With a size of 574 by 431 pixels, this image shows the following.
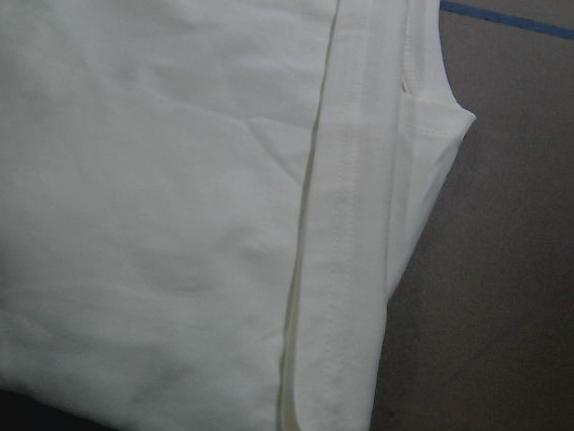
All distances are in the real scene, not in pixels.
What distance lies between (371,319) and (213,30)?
180 millimetres

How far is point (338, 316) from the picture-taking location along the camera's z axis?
18.5 centimetres

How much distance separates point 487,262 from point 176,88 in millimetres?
177

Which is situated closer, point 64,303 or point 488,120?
point 64,303

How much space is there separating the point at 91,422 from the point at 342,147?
6.31 inches

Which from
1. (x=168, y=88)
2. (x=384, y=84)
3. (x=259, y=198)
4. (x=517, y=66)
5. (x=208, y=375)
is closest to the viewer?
(x=208, y=375)

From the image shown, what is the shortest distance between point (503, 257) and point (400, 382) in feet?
0.272

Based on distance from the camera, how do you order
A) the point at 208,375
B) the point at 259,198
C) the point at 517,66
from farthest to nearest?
the point at 517,66 → the point at 259,198 → the point at 208,375

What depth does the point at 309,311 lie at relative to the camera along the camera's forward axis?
0.186 meters

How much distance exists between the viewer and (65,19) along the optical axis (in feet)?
0.809

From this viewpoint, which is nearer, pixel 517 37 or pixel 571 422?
pixel 571 422

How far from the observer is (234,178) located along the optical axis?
22.2 cm

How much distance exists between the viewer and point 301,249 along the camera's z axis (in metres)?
0.204

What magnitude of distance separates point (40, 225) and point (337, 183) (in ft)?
0.427

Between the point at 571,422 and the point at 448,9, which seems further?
the point at 448,9

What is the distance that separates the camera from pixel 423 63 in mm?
276

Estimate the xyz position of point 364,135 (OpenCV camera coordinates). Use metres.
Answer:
(0.039, -0.041, 0.237)

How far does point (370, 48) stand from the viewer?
0.899 ft

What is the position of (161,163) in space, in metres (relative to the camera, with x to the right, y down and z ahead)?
(-0.059, -0.024, 0.218)

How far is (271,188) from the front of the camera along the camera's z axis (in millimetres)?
223

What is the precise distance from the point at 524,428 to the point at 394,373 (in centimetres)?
5.7

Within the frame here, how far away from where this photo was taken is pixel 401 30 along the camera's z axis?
0.935 ft

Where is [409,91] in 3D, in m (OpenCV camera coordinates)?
(0.069, -0.070, 0.264)
